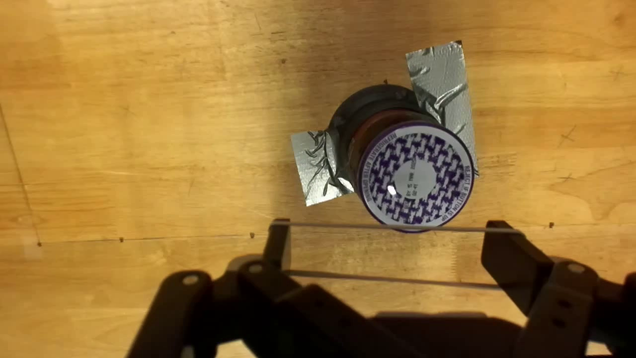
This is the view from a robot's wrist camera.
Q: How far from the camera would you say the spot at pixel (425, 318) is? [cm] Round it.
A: 10 centimetres.
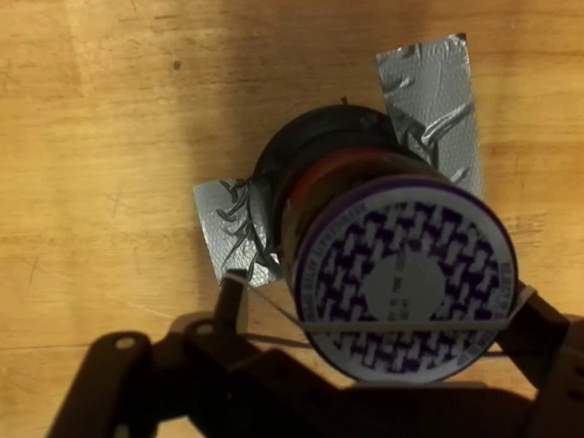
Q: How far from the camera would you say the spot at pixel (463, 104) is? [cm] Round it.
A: 25 centimetres.
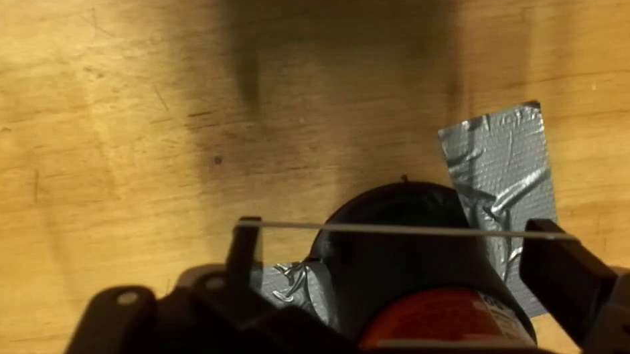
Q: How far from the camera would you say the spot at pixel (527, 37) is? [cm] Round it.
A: 22 centimetres.
